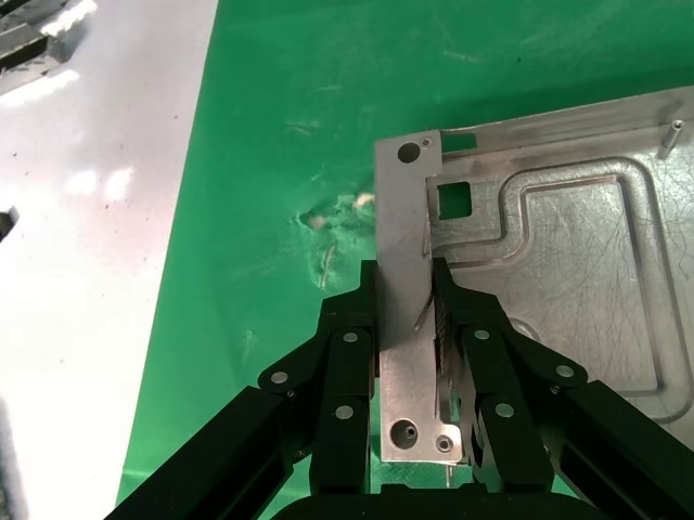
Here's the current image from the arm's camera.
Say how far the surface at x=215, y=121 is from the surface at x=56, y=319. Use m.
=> Approximately 0.214 meters
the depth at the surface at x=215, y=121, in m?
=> Approximately 0.249 meters
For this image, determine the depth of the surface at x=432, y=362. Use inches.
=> Approximately 5.7 inches
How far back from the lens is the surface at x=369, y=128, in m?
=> Approximately 0.210 meters
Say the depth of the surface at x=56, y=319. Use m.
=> Approximately 0.356 meters
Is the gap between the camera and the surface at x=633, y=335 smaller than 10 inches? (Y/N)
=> Y
